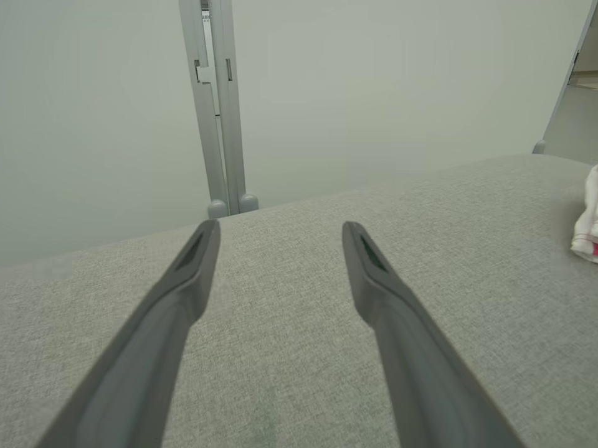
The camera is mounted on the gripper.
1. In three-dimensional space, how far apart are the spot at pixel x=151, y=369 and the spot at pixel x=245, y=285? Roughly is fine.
Best guess: 7 in.
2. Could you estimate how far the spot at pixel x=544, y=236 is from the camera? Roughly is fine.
Roughly 11 in from the viewpoint.
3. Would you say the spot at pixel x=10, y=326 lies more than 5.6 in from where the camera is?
yes
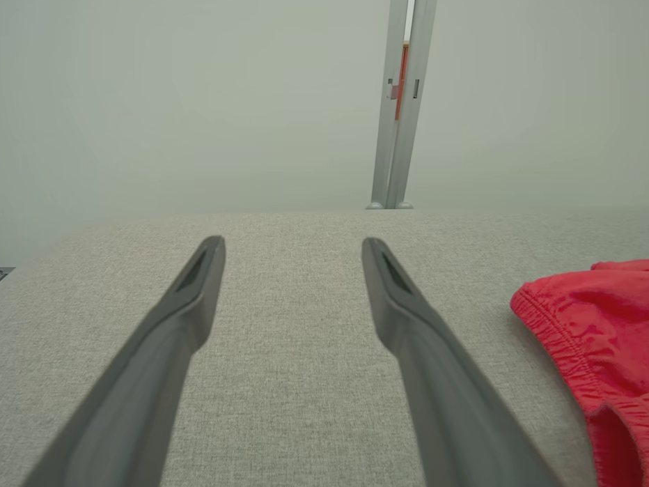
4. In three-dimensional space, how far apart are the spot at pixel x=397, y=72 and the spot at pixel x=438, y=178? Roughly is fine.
Best guess: 10 in.
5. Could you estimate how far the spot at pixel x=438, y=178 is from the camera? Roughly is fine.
Roughly 31 in from the viewpoint.
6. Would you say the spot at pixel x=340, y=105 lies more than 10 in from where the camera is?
yes
